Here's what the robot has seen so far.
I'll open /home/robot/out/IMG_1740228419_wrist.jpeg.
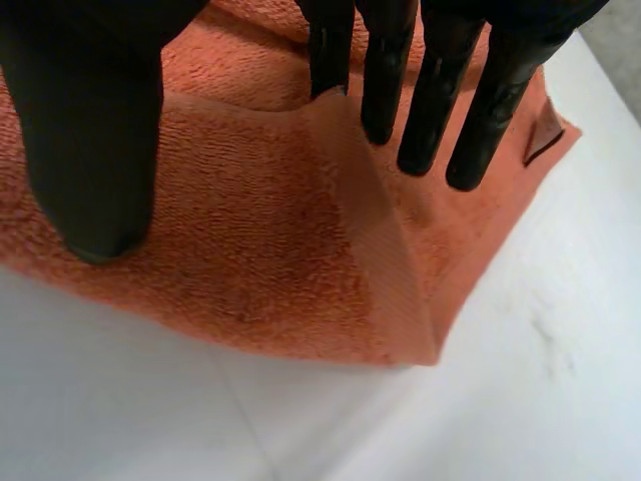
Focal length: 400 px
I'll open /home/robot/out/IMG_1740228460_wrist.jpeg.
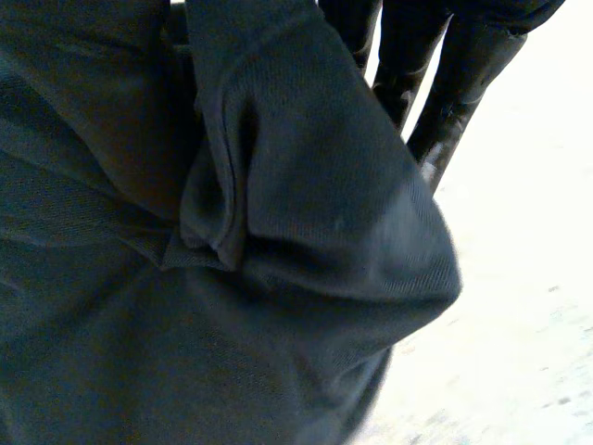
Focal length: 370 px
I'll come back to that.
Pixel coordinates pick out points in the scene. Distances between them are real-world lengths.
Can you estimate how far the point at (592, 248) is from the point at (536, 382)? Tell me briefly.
Straight line: 183 mm.
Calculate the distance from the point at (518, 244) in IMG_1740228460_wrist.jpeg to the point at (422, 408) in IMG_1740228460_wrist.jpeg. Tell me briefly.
I get 242 mm.
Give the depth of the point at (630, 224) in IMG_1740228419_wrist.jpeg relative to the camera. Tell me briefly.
Depth: 323 mm.
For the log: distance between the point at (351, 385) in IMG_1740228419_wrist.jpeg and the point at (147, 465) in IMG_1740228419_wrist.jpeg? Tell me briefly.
Estimated: 68 mm.
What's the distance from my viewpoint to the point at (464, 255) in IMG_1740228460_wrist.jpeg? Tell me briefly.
Estimated at 475 mm.
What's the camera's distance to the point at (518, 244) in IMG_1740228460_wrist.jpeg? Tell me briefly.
Its depth is about 471 mm.
